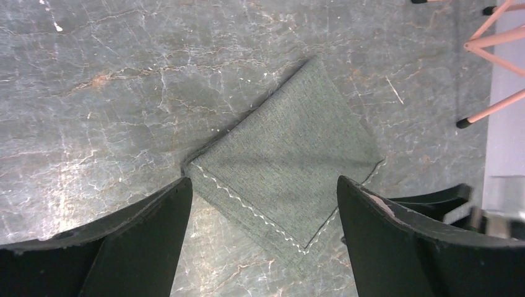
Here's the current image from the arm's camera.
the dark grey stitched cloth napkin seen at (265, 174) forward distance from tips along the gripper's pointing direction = 13 centimetres
